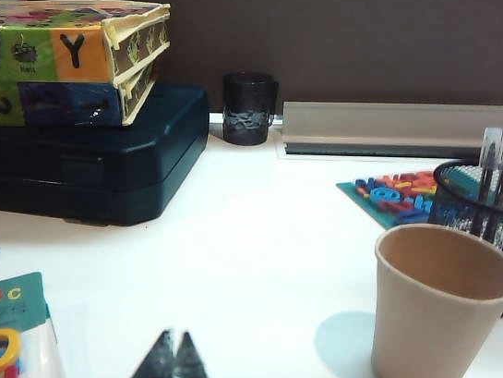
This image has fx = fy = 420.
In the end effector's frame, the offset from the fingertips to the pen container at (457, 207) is 18.7 cm right, 9.0 cm down and 20.1 cm forward.
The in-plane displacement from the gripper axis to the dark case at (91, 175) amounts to 11.7 cm left and 11.9 cm down.
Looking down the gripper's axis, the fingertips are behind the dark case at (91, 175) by 30.4 cm.
